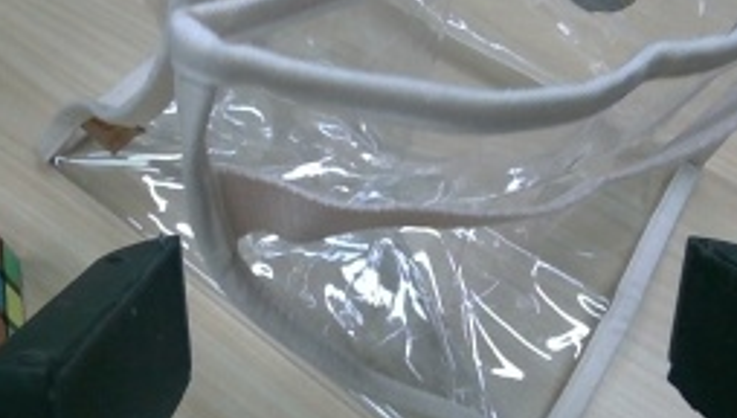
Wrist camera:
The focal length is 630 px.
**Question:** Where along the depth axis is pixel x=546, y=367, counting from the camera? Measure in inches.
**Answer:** 9.8 inches

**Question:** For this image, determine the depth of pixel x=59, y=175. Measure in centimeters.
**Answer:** 28.0 centimeters

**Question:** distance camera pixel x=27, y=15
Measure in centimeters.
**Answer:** 33.2 centimeters

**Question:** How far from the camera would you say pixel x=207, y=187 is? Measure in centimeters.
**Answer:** 14.3 centimeters

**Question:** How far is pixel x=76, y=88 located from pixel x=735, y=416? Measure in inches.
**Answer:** 12.1 inches

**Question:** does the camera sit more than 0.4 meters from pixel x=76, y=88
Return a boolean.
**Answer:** false

